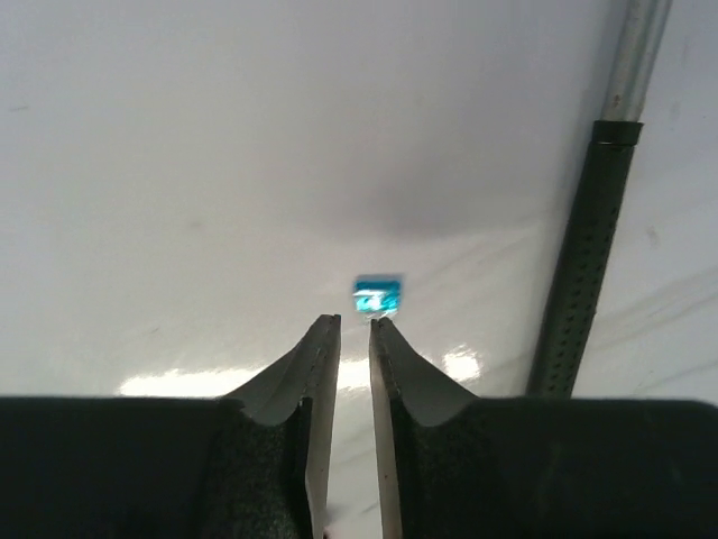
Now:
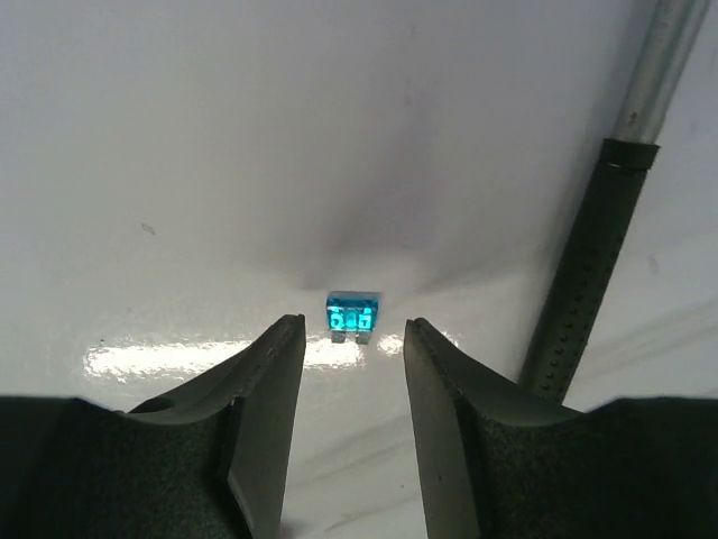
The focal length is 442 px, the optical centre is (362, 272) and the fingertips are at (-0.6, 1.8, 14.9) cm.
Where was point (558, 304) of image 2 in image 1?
[565, 272]
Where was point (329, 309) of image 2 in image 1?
[358, 290]
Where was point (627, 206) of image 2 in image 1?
[619, 179]
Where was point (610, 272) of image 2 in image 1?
[610, 241]
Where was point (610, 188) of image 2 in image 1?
[602, 163]
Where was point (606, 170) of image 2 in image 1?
[597, 148]
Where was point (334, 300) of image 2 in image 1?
[362, 282]
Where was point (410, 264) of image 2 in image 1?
[428, 244]
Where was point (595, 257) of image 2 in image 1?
[594, 227]
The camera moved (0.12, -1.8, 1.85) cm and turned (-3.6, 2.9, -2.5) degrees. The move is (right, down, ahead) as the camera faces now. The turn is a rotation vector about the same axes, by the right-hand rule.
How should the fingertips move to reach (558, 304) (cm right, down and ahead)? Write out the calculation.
Match in image 1: (565, 272)
Lens distortion: small
Corrected for the turn = (565, 272) rotated by (3.6, -2.9, 2.5) degrees = (539, 253)
Disparity in y = 253 - 304 = -51 px
Pixels from centre = 253 - 272 = -19 px
Depth = (focal length × move down - pixels from centre × move ahead) / disparity = (442 × (-1.8) - (-19) × 1.85) / (-51) = (-795.6 - (-35.15)) / (-51) = -760.45 / (-51) = 14.9 cm
Right of the camera = (x - centre x) × depth / focal length = (558 - 362) × 14.9 / 442 = 6.6 cm
Down from the camera = (y - centre y) × depth / focal length = (304 - 272) × 14.9 / 442 = 1.1 cm
Offset = (right, down, depth) - fingertips = (6.6, 1.1, 14.9) - (-0.6, 1.8, 14.9) = (7.2, -0.7, 0.0) cm
Would the fingertips close on that exact spot? no
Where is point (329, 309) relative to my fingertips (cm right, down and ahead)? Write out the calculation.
Match in image 1: (358, 290)
Lens distortion: small
Corrected for the turn = (358, 290) rotated by (3.6, -2.9, 2.5) degrees = (335, 262)
Disparity in y = 262 - 309 = -47 px
Pixels from centre = 262 - 272 = -10 px
Depth = (focal length × move down - pixels from centre × move ahead) / disparity = (442 × (-1.8) - (-10) × 1.85) / (-47) = (-795.6 - (-18.5)) / (-47) = -777.1 / (-47) = 16.5 cm
Right of the camera = (x - centre x) × depth / focal length = (329 - 362) × 16.5 / 442 = -1.2 cm
Down from the camera = (y - centre y) × depth / focal length = (309 - 272) × 16.5 / 442 = 1.4 cm
Offset = (right, down, depth) - fingertips = (-1.2, 1.4, 16.5) - (-0.6, 1.8, 14.9) = (-0.6, -0.4, 1.6) cm
Would the fingertips close on that exact spot? maybe
